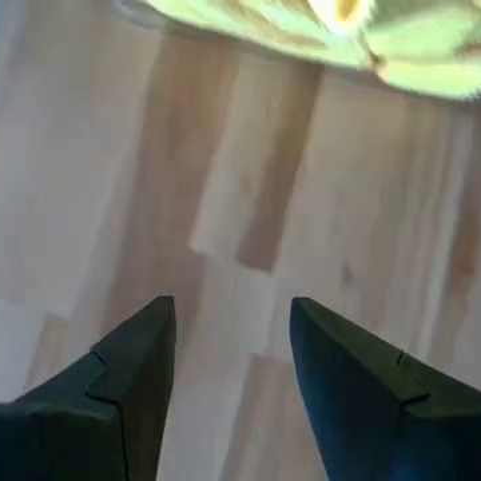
(1) Shift needed to aim at the yellow towel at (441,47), excluding any forward motion? Use a full sentence.
Solution: The gripper is lined up with the yellow towel once it moves 9.7 cm to the right and 7.3 cm up.
(2) How far is the yellow towel beyond where the jaws currently end, along the gripper axis? Use a full sentence.
Solution: Along the gripper's pointing direction, the yellow towel lies ahead of the fingertips by 11.3 cm.
